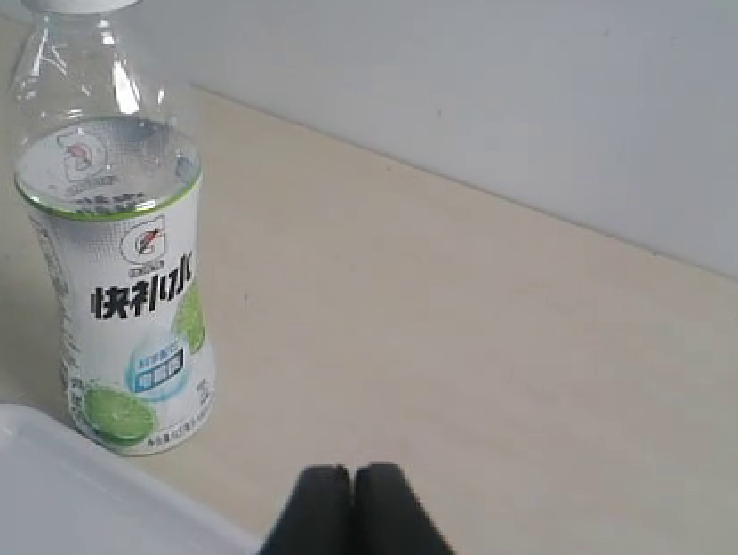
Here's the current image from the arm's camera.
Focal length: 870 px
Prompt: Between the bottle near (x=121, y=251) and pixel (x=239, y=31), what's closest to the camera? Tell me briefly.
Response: Looks like the bottle near (x=121, y=251).

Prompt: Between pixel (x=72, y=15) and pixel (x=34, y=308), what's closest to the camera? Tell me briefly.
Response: Looks like pixel (x=72, y=15).

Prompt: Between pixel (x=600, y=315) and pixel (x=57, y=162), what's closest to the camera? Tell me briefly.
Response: Looks like pixel (x=57, y=162).

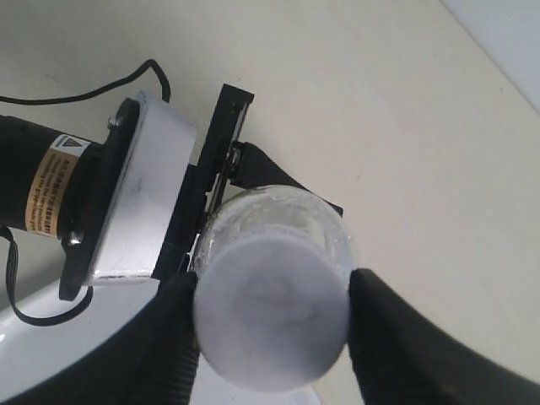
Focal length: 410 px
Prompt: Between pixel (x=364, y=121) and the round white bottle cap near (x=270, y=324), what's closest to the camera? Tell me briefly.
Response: Looks like the round white bottle cap near (x=270, y=324).

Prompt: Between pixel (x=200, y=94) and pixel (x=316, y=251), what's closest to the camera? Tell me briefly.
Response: Looks like pixel (x=316, y=251).

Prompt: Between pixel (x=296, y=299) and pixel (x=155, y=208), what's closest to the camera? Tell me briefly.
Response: Looks like pixel (x=296, y=299).

